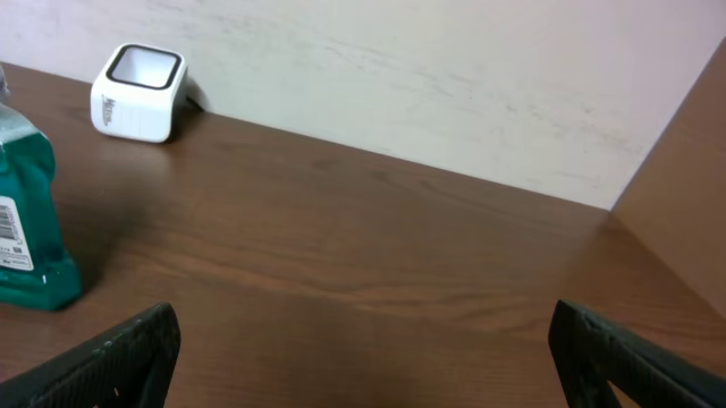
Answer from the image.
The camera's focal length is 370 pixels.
The gripper needs to line up with the bottle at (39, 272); what side-to-side move does that take (mm)? Format: JSON Count left as positive. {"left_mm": 197}
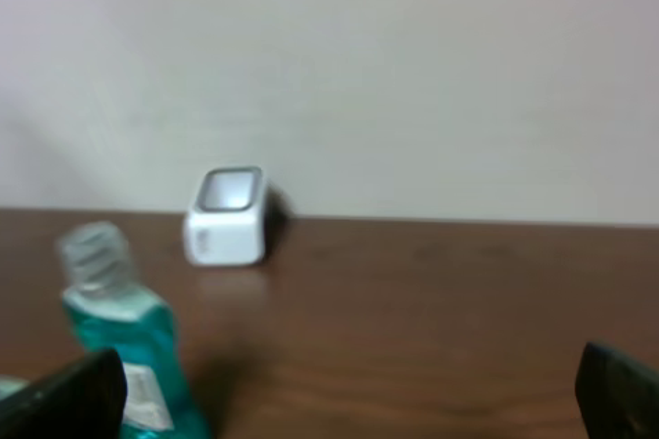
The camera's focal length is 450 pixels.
The gripper needs to line up with the bottle at (120, 315); what side-to-side move does that take (mm)? Format: JSON Use signs: + is left. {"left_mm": 124}
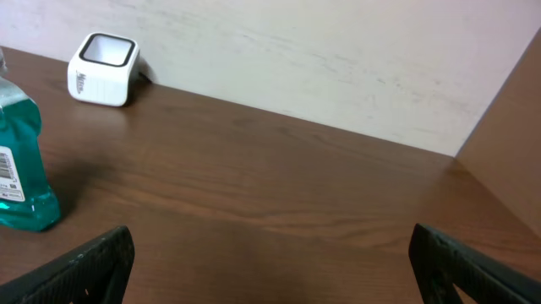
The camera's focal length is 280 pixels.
The gripper needs to line up with the bottle; what side-to-side move does that take (mm)? Format: JSON Use signs: + is left. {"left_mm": 196}
